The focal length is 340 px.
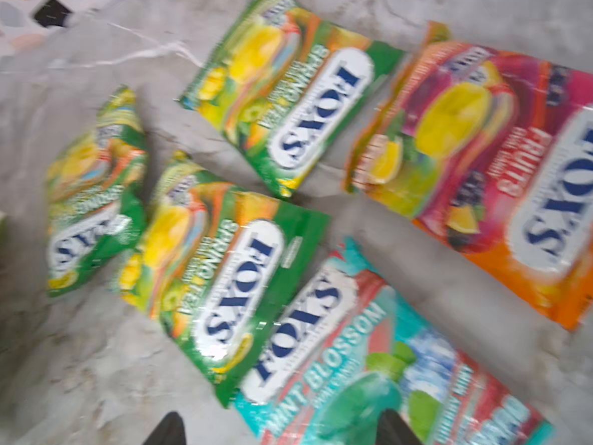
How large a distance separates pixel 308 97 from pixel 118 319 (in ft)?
0.799

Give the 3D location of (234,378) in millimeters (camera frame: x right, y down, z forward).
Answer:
(-42, 96, 216)

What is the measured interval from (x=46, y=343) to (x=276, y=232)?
0.260m

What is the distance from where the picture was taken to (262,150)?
26.4 cm

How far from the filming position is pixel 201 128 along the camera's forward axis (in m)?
0.327

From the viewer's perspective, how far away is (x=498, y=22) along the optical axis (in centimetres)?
26.2

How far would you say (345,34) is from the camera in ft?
0.867

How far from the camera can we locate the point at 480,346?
208 millimetres

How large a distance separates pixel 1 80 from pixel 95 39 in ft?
0.590

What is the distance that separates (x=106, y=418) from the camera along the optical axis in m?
0.268

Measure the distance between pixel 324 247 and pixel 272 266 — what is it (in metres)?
0.042

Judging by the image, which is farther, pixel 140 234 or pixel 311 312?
pixel 140 234

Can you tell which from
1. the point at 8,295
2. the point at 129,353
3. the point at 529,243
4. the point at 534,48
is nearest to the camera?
the point at 529,243

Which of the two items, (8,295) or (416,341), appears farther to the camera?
(8,295)

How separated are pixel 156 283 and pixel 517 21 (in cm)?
32.2

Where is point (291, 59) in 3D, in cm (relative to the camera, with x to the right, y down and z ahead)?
(-0.5, -11.8, 26.8)

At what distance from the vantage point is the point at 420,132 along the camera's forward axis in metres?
0.216

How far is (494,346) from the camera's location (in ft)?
0.674

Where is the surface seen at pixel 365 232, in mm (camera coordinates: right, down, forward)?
(49, 7, 247)

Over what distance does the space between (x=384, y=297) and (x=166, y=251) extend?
0.163 metres

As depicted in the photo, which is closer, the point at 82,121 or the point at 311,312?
the point at 311,312

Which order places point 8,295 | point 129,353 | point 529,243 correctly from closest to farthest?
point 529,243, point 129,353, point 8,295

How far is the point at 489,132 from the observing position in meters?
0.208
